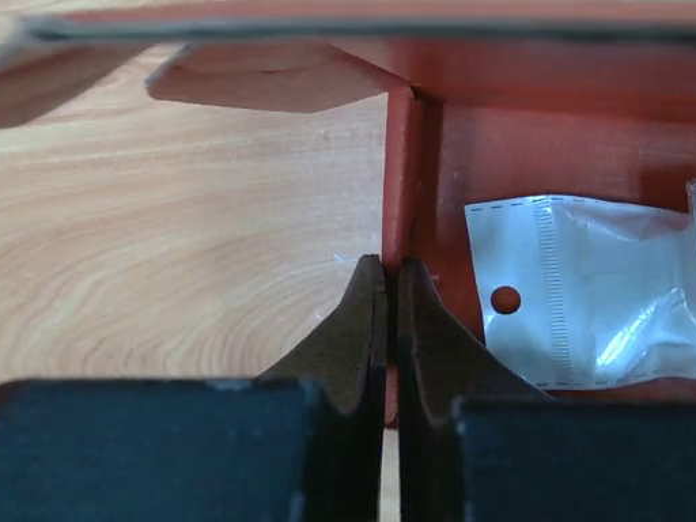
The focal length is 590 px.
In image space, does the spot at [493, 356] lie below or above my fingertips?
The spot at [493, 356] appears below the fingertips in the photo.
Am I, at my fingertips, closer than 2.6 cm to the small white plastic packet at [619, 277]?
No
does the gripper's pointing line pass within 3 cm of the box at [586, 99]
No
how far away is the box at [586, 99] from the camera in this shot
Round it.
It's roughly 14 cm from the lens.
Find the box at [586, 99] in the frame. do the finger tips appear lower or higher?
The finger tips are lower in the frame.
